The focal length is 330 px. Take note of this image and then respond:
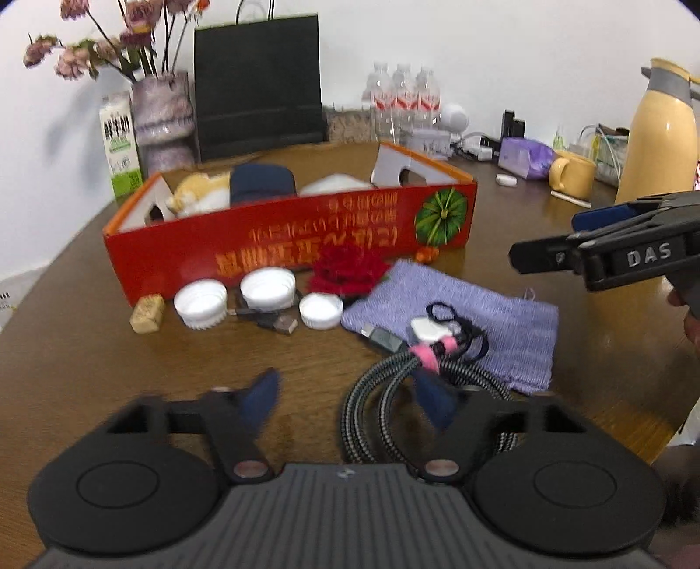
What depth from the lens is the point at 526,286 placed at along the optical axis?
0.869 ft

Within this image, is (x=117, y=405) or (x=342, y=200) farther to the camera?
(x=342, y=200)

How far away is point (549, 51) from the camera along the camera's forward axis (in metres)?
0.67

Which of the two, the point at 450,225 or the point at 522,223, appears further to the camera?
the point at 522,223

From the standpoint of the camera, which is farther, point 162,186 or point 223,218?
point 162,186

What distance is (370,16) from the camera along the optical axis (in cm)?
57.0

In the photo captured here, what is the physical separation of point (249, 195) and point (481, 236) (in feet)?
0.83

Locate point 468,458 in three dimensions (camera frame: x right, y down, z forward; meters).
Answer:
(0.027, 0.037, 0.062)

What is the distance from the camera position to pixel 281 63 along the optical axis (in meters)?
0.52

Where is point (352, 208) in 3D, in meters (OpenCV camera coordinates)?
(0.003, -0.067, 0.255)

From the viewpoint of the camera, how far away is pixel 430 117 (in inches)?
27.76

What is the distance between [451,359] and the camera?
6.72 inches

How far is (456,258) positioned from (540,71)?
923 millimetres

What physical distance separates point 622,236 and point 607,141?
893mm

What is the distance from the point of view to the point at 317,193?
9.39 inches

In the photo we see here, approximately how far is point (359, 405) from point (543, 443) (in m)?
0.10

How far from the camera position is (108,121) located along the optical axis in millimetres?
478

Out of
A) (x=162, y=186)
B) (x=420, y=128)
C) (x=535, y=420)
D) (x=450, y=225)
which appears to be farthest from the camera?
(x=420, y=128)

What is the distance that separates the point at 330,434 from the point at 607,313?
0.26 m

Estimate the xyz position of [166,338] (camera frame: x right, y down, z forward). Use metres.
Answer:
(-0.136, 0.034, 0.216)

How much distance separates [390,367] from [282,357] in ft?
0.25

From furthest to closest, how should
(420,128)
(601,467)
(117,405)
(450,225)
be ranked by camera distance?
(420,128)
(450,225)
(117,405)
(601,467)

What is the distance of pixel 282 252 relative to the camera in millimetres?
258
